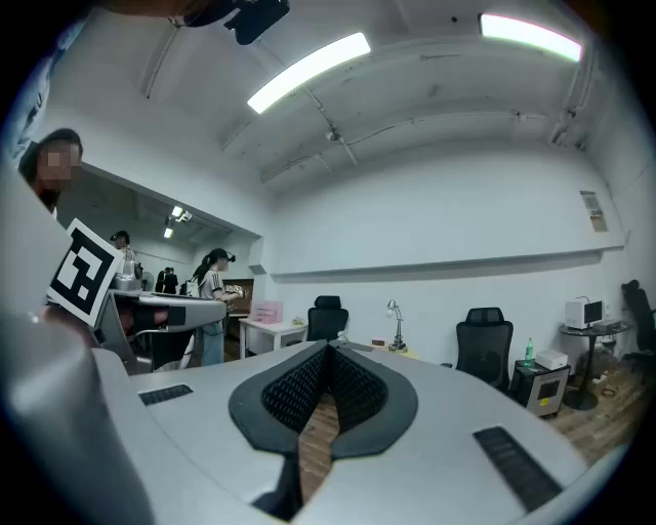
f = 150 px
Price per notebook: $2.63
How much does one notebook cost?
One notebook costs $2.63.
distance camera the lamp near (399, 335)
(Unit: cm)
102 cm.
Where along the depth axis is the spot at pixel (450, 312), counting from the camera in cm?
124 cm.
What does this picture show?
A wide fisheye view of a white-walled room with light grey desks, black office chairs, bright ceiling lights and a few people on the left.
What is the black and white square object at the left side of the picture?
A printed square marker
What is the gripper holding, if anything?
Nothing
